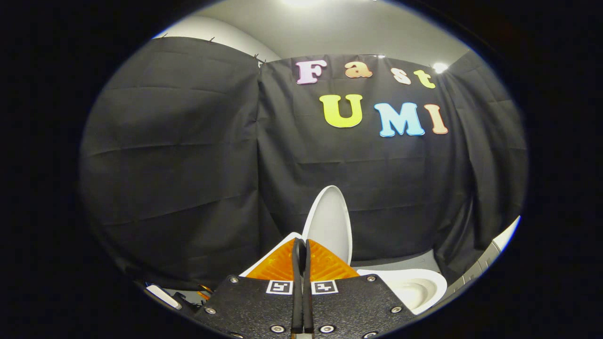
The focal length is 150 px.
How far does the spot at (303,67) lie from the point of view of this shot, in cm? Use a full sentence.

The estimated depth of the spot at (303,67) from the camera is 112.5 cm.

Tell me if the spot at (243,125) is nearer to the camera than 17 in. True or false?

false

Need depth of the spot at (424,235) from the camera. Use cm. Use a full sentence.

Along the camera's viewing axis, the spot at (424,235) is 88.9 cm out.

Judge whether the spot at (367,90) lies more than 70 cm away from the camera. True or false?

true

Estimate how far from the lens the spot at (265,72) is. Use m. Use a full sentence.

The estimated depth of the spot at (265,72) from the camera is 1.121 m.

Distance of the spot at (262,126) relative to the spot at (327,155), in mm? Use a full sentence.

Taking depth into account, the spot at (327,155) and the spot at (262,126) are 573 mm apart.

